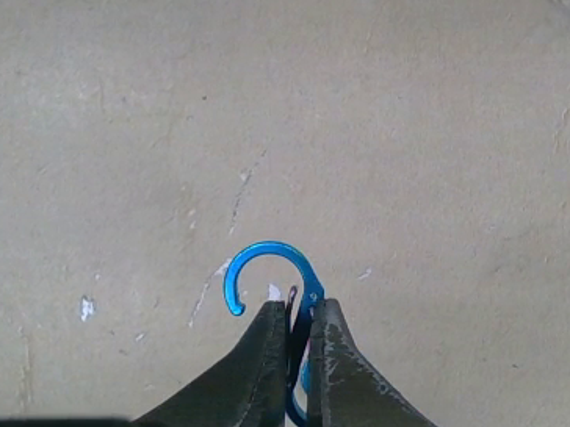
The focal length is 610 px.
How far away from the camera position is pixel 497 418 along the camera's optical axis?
0.234m

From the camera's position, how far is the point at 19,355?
0.236 m

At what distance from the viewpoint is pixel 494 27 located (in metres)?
0.257

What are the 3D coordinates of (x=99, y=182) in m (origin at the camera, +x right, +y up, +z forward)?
(-0.072, 0.012, 0.246)

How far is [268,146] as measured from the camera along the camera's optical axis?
249mm

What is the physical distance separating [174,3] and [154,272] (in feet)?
0.365

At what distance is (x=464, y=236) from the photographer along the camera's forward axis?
244 millimetres

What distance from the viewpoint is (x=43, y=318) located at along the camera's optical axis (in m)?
0.238

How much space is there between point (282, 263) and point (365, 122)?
0.067 metres

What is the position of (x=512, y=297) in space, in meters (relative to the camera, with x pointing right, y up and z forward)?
(0.093, -0.034, 0.241)

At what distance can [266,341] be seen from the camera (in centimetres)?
11.2

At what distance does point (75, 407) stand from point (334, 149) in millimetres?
140

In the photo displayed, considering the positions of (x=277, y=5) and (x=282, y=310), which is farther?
(x=277, y=5)

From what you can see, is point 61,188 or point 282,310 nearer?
point 282,310

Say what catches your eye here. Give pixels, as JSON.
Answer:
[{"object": "blue S-clip", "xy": [271, 247]}]

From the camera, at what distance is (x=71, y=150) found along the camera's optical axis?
247mm

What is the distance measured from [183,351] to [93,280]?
0.044 meters
